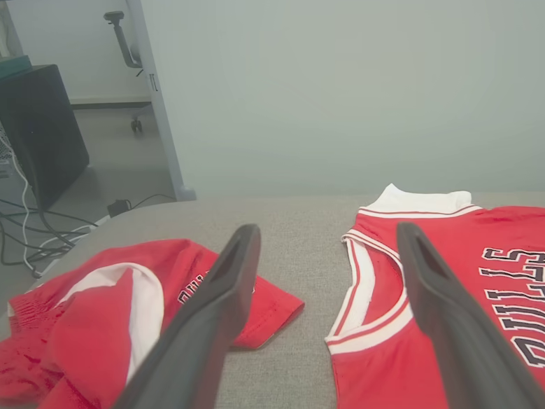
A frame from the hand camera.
### What's the additional depth of point [83, 24] compared with point [73, 351], in centimetres?
261.0

### From where the camera sits, does point [184, 337] lie nearer than point [506, 8]?
Yes.

### Tell me which of point [375, 197] and point [349, 139] sits nearer to the lens.
point [375, 197]

### Estimate the true distance between point [525, 333] and point [83, 24]. (Unit: centimetres)
340.2

### Need depth of point [525, 333] from the camera. (Unit: centimetres)
24.3

